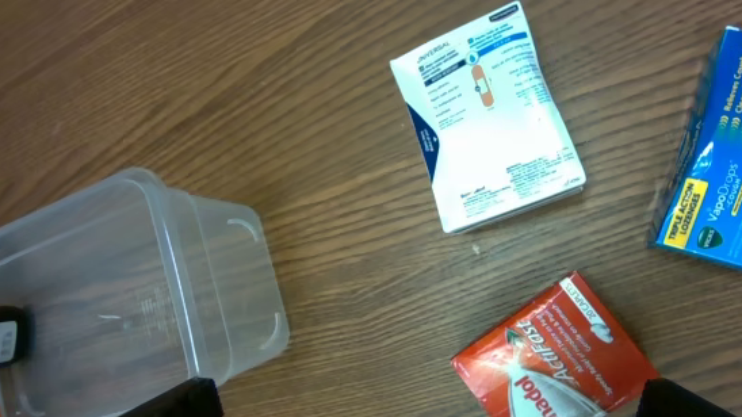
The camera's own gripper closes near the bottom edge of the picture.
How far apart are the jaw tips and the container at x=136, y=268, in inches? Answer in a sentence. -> Distance from the claw tips to the container at x=136, y=268 is estimated at 13.9 inches.
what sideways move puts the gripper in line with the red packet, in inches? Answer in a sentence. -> The left-right offset of the red packet with respect to the end effector is 2.7 inches to the right.
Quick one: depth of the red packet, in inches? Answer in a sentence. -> In this image, the depth of the red packet is roughly 9.2 inches.
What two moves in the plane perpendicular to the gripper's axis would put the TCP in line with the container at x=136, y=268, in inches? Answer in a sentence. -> The sideways and vertical offset from the gripper's axis to the container at x=136, y=268 is 9.3 inches to the left and 3.8 inches down.
